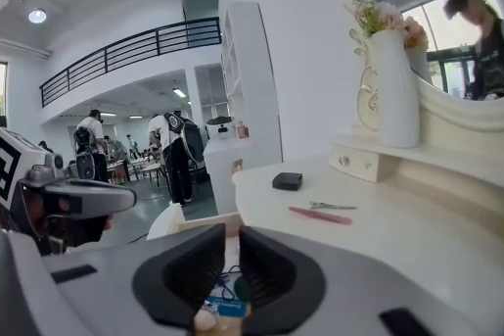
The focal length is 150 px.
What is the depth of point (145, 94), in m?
3.719
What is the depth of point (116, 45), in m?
2.639
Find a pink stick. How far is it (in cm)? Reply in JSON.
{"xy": [320, 216], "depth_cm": 22.3}
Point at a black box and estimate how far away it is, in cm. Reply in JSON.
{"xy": [287, 182], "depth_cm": 33.5}
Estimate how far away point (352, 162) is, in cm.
31.9
